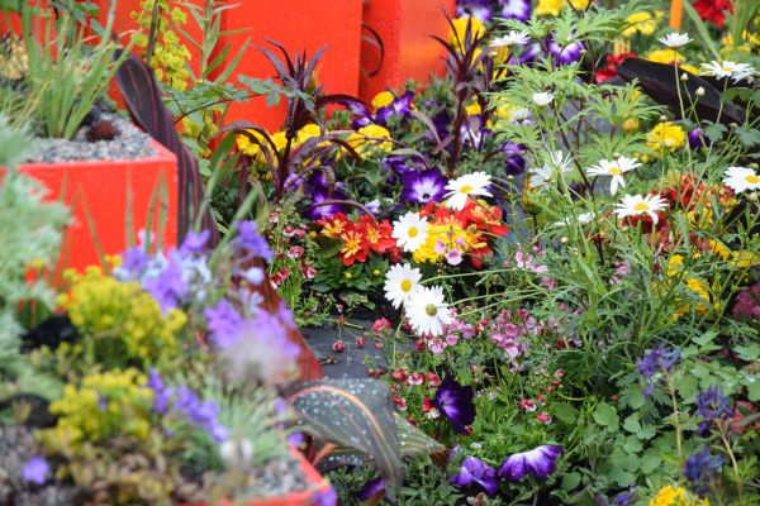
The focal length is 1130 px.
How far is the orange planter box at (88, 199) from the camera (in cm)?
217.4
